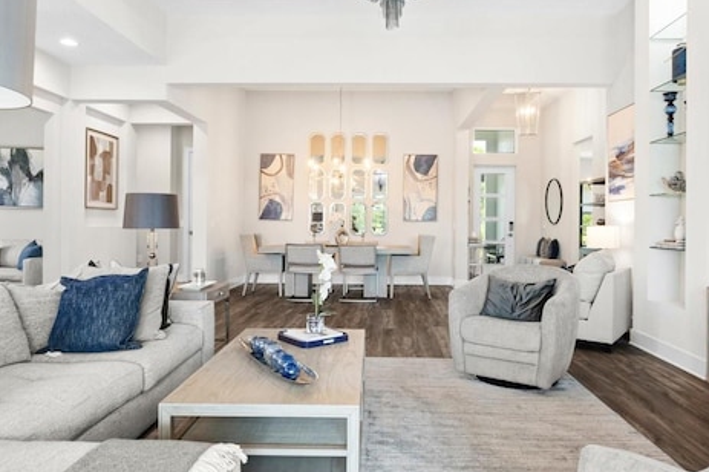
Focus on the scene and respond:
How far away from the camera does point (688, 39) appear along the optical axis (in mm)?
3676

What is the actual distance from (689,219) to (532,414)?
6.43 ft

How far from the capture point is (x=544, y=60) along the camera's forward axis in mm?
5220

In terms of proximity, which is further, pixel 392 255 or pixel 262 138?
pixel 262 138

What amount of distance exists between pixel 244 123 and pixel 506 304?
6576 mm

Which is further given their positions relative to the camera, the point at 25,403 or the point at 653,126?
the point at 653,126

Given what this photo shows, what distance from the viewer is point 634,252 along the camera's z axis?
14.6 feet

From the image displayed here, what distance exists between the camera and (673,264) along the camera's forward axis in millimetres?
4261

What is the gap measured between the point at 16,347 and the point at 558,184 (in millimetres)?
8241

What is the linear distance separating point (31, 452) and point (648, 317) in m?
4.44

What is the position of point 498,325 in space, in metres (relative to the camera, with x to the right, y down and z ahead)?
(0.96, 0.60, 3.41)

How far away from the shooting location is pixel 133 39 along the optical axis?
4.84m

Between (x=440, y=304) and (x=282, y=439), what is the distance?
4955mm

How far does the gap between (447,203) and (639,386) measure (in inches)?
223

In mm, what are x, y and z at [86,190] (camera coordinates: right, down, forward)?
(-3167, -536, 6306)

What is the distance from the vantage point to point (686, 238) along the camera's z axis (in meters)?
3.68

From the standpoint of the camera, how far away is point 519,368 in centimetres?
331

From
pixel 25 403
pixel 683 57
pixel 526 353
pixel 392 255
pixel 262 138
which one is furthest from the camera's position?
pixel 262 138

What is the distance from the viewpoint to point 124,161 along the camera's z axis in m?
7.41

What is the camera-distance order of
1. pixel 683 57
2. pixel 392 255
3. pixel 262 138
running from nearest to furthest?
1. pixel 683 57
2. pixel 392 255
3. pixel 262 138

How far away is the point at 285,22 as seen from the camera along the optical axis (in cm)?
542

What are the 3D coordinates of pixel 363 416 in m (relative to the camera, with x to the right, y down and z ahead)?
(0.05, 0.98, 2.82)
